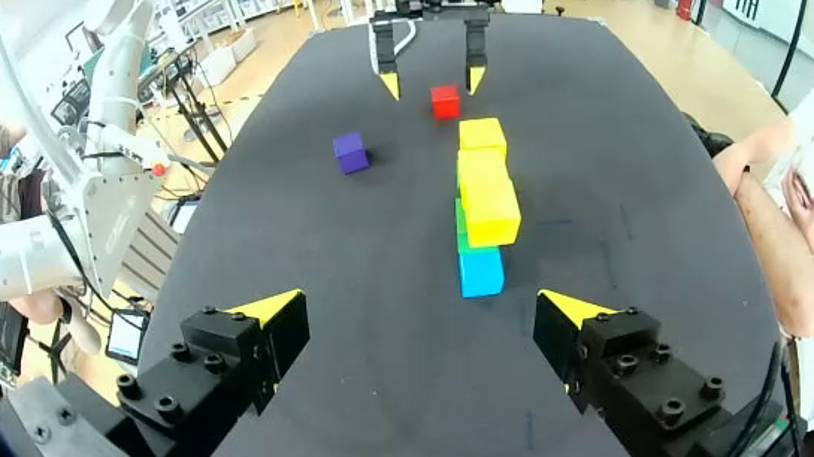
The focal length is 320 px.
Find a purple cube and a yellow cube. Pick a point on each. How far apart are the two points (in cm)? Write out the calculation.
Purple cube: pixel (348, 147), depth ~ 32.2 cm
Yellow cube: pixel (477, 132), depth ~ 22.8 cm
Offset across the image ~ 12.0 cm
Depth offset = 32.2 - 22.8 = 9.4 cm
Straight-line distance = sqrt(offset across the image**2 + depth offset**2) = sqrt(12.0**2 + 9.4**2) = 15.2 cm
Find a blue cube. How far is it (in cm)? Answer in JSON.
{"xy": [480, 263], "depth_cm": 22.2}
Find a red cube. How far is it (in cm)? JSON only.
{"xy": [444, 94], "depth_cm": 37.3}
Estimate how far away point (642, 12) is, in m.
2.814
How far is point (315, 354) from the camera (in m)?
0.211
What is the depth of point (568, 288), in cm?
23.0
